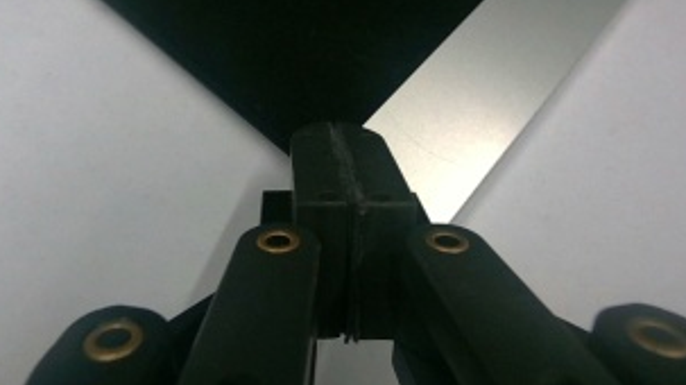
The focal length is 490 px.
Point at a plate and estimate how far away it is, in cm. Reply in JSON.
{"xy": [299, 19], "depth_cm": 12.4}
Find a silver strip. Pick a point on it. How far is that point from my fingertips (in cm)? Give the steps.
Where the fingertips would meet: pixel (325, 166), depth ~ 10.8 cm
Silver strip: pixel (490, 62), depth ~ 13.2 cm
Forward = object depth - fingertip depth = 13.2 - 10.8 = 2.4 cm
Right of the fingertips ~ 4.5 cm
Down from the fingertips ~ -2.9 cm
Distance = sqrt(forward**2 + right**2 + down**2) = sqrt(2.4**2 + 4.5**2 + (-2.9)**2) = 5.9 cm
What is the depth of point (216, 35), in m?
0.12
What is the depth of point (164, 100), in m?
0.12
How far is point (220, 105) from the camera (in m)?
0.12
